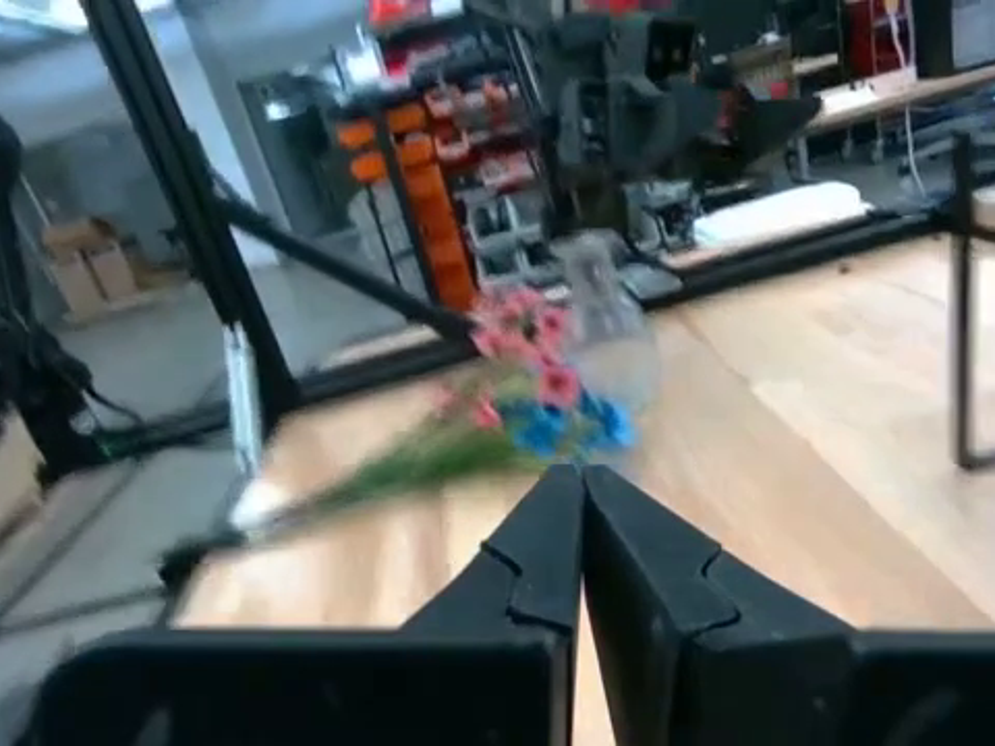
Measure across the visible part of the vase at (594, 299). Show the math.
Actual size ≈ 14.4 cm
Edges: (573, 238), (633, 413)
Apparent size = √((633 - 573)² + (413 - 238)²) = 185 px
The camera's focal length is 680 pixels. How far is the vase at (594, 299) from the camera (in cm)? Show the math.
Distance from the camera = focal length × actual size / apparent size = 680 × 14.4 / 185 = 52.9 cm
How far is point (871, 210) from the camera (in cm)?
73.7
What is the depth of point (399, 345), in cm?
75.5
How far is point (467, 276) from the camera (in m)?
2.58
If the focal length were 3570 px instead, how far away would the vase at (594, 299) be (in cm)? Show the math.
Distance from the camera = focal length × actual size / apparent size = 3570 × 14.4 / 185 = 277.9 cm
